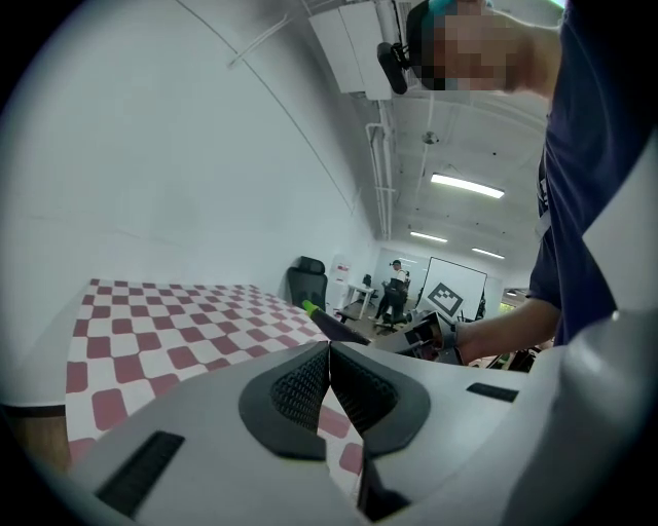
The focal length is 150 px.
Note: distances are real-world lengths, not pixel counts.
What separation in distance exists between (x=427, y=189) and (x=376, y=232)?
7.039ft

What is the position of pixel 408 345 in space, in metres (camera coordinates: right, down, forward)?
(0.112, 0.115, 0.188)

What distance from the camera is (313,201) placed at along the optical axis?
1.555 meters

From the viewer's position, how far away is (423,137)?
1.356 meters

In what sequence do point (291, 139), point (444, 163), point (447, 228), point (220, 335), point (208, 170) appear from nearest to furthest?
point (220, 335) → point (208, 170) → point (291, 139) → point (444, 163) → point (447, 228)

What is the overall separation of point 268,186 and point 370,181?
2.936 meters

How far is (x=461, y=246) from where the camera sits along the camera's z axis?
4.422 m

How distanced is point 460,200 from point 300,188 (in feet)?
13.815

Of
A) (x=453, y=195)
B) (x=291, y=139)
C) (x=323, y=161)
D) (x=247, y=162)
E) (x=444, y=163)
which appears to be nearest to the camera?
(x=247, y=162)

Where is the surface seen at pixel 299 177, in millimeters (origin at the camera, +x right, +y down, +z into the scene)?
(-256, -773, 1267)

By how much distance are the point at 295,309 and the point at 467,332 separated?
0.836 metres

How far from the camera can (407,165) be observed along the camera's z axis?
112.32 inches

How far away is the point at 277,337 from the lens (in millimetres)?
531

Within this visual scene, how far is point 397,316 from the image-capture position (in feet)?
9.003

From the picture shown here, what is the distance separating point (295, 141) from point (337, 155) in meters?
0.834

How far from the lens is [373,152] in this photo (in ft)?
5.893

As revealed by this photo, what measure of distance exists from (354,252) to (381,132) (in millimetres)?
2335

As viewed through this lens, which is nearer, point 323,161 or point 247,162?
point 247,162

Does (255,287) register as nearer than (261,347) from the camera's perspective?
No

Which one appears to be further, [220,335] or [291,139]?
[291,139]

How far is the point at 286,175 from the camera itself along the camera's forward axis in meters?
1.125

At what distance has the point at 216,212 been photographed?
2.403 ft

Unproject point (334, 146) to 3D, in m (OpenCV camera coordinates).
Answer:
(0.075, -1.415, 1.607)
